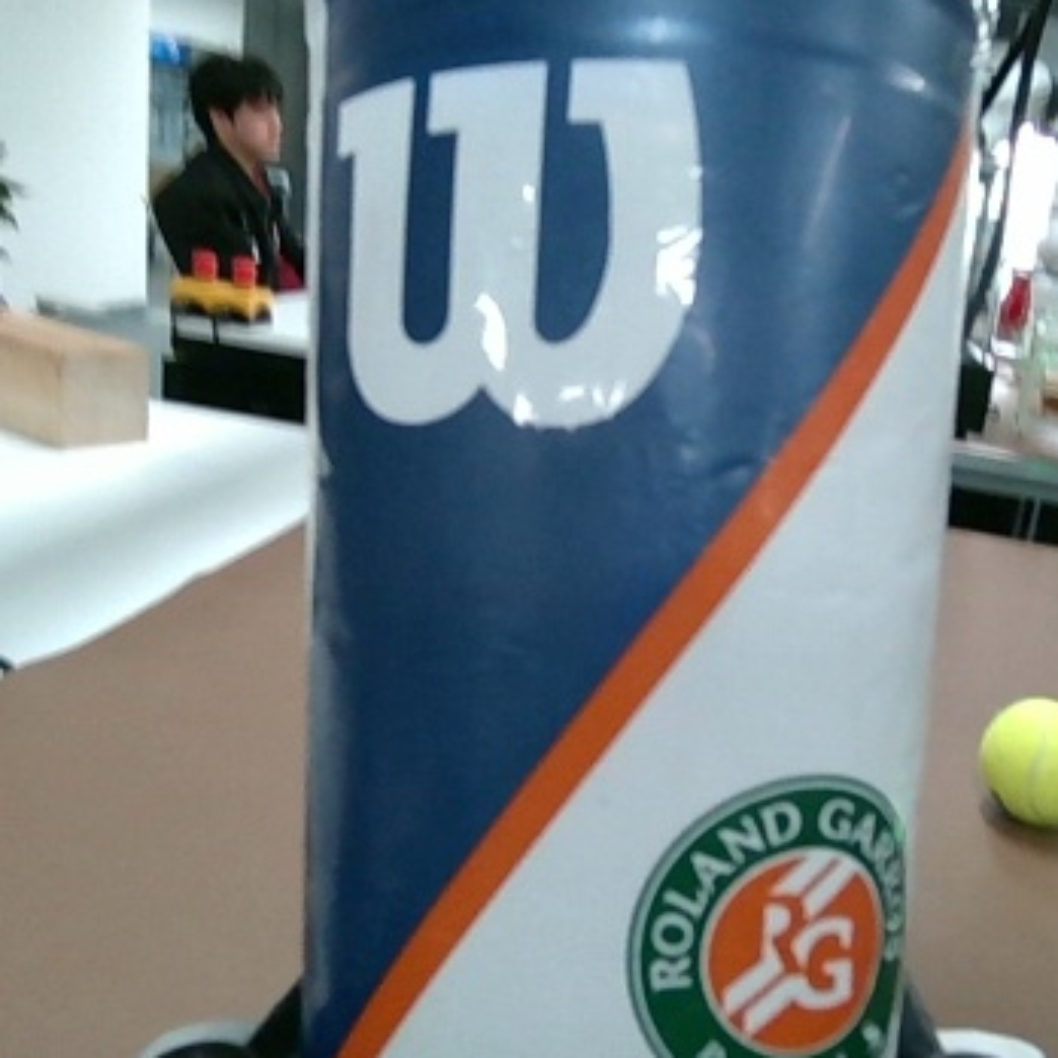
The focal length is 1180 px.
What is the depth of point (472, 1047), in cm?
10.1
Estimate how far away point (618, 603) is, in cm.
9.7
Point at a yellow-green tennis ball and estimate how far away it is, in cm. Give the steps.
Pixel: (1041, 752)
Edges: (1044, 700), (1044, 825)
Span in pixels = 825 − 700 = 125 px
Actual span ≈ 6.6 cm
Distance = focal length × actual span / span in pixels = 1180 × 6.6 / 125 = 62.3 cm
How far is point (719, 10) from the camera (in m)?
0.092
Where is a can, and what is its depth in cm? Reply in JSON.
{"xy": [643, 92], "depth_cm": 9.3}
